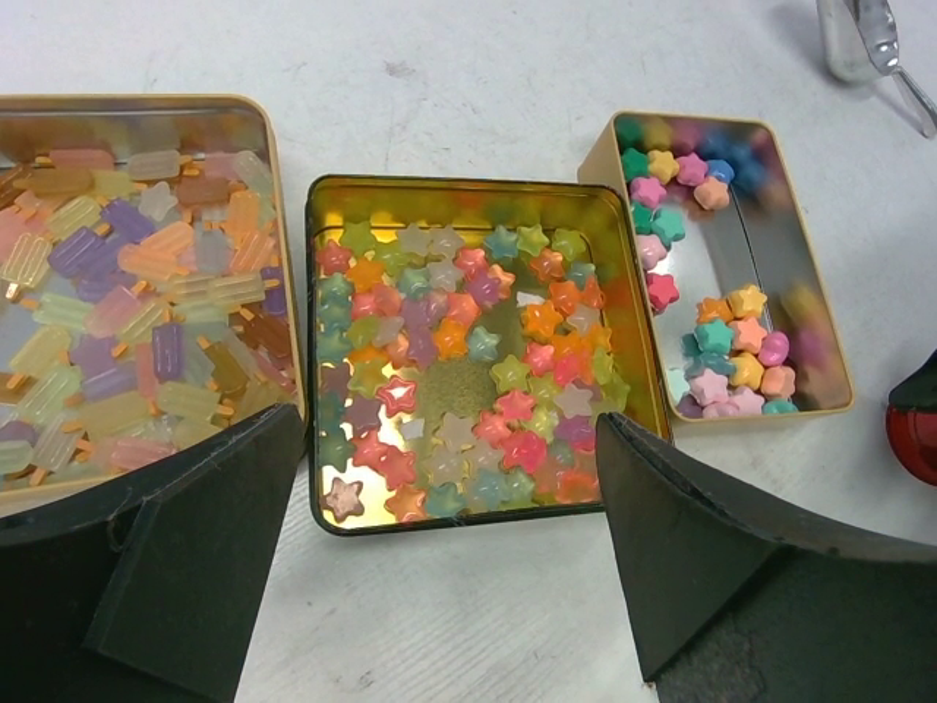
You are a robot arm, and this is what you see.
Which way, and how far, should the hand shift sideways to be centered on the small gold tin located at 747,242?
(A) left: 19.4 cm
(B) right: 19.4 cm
(B)
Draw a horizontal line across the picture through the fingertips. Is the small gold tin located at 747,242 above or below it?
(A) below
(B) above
(B)
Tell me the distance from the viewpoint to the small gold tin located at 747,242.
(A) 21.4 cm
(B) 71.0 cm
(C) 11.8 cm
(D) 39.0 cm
(D)
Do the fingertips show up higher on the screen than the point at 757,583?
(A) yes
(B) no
(A)
